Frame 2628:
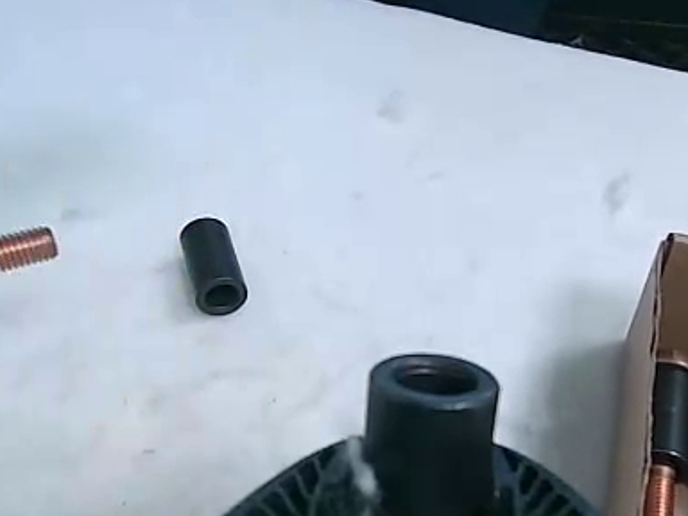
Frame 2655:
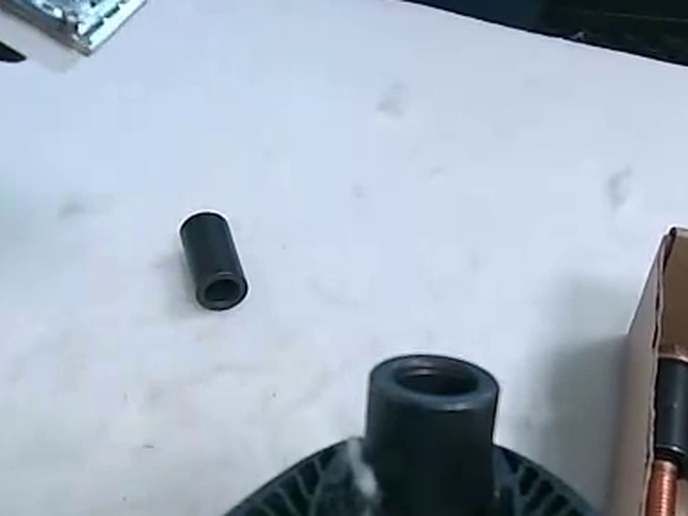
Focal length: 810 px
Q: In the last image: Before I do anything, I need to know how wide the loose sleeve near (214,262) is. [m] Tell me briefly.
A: 0.017m
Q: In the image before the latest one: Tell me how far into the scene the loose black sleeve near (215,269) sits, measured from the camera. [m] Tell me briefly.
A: About 0.271m from the camera.
